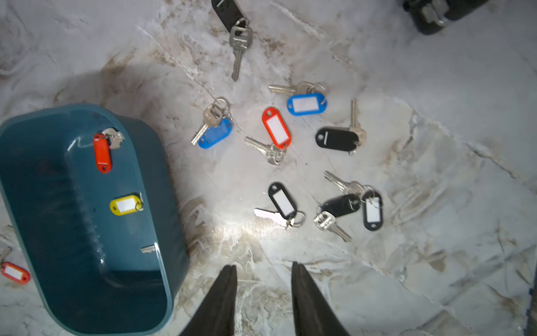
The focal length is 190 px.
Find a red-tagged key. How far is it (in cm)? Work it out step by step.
Position in the image: (275, 125)
Opposite edges: (267, 108), (286, 147)
Span in pixels = √((286 - 267)² + (147 - 108)²) = 43 px
Physical span ≈ 4.9 cm
Distance from the camera = focal length × physical span / span in pixels = 190 × 4.9 / 43 = 21.7 cm
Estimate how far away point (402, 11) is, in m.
0.195
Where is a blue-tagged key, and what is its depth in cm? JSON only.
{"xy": [303, 104], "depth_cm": 20.8}
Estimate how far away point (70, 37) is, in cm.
23.1
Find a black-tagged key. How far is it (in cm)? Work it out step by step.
Position in the image: (278, 194)
Opposite edges: (272, 183), (292, 217)
Span in pixels = √((292 - 272)² + (217 - 183)²) = 39 px
Physical span ≈ 4.8 cm
Distance from the camera = focal length × physical span / span in pixels = 190 × 4.8 / 39 = 23.4 cm
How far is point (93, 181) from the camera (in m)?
0.260
